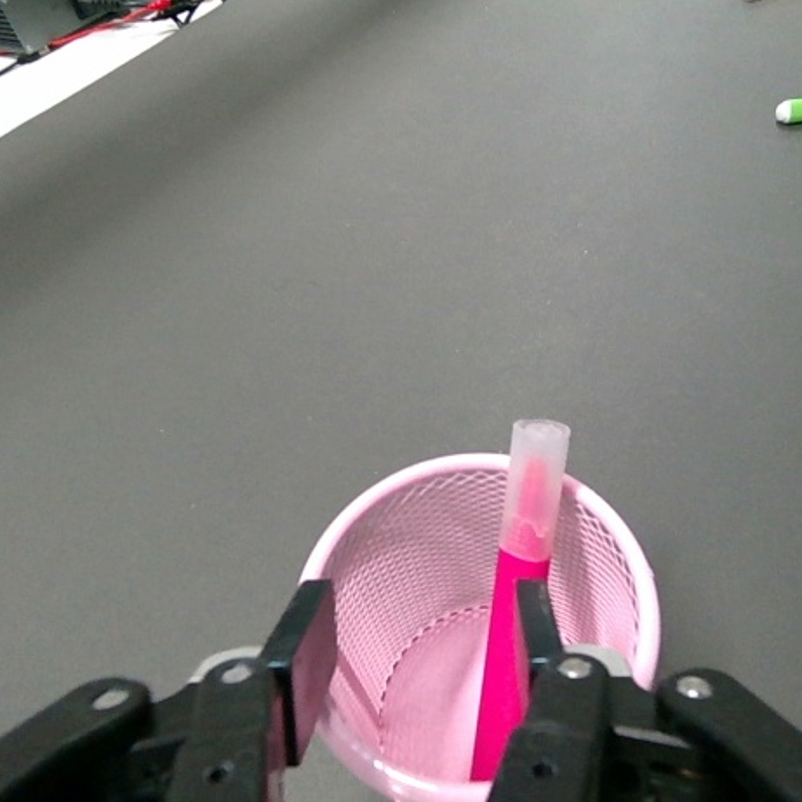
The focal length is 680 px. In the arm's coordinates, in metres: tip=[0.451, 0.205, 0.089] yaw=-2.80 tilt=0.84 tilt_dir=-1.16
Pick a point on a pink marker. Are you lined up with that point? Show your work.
Pink marker: pixel (538, 453)
Spot straight below the gripper: (460, 745)
Gap right in the image ~ 0.032 m
Gap up in the image ~ 0.049 m
Image right, in the arm's axes = (cos(yaw), sin(yaw)) = (cos(-2.80), sin(-2.80)) = (-0.942, -0.335)
Image up, in the arm's axes = (-sin(yaw), cos(yaw)) = (0.335, -0.942)
Move = gap right * image right + gap up * image up = 0.032 * (-0.942, -0.335) + 0.049 * (0.335, -0.942) = (-0.014, -0.057) m
Goal = tip + move = (0.451, 0.205) + (-0.014, -0.057) = (0.437, 0.148) m
Length of the move = sqrt((-0.014)**2 + (-0.057)**2) = 0.059 m
Lined up (within 0.02 m)? 0.059 >= 0.02, so no
